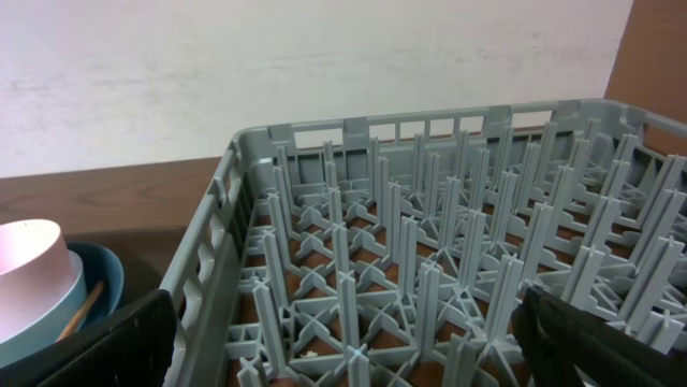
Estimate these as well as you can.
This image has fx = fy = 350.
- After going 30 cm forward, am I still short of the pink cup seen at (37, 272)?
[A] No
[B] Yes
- A
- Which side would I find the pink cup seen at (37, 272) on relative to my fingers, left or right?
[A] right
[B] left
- B
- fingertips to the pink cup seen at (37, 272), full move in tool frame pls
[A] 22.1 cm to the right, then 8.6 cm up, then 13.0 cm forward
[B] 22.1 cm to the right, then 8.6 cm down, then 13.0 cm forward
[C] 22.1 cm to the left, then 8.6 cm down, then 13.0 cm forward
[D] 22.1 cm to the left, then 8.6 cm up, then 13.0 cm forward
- C
